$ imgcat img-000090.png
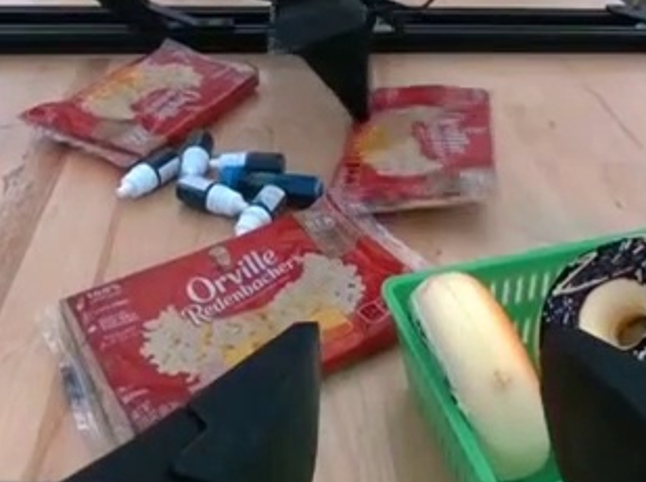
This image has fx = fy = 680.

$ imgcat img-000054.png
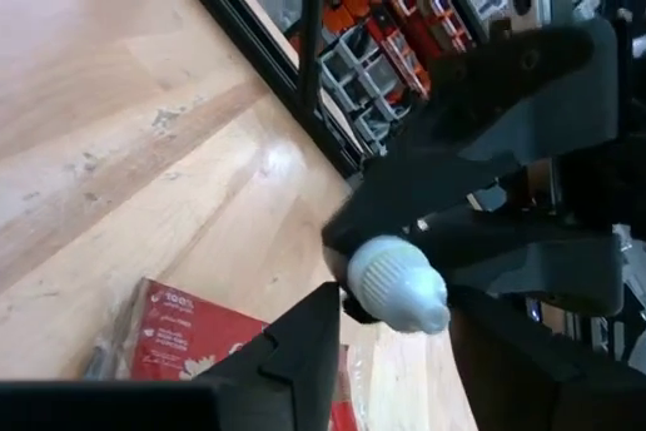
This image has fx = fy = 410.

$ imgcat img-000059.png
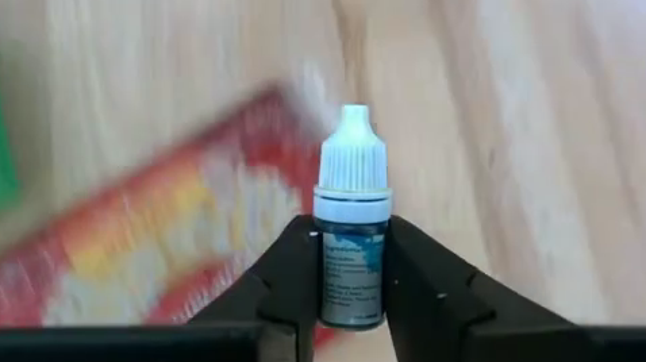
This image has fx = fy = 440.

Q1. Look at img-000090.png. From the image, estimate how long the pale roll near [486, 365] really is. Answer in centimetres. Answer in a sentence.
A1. Based on the photo, the length of the pale roll near [486, 365] is estimated at 8 centimetres.

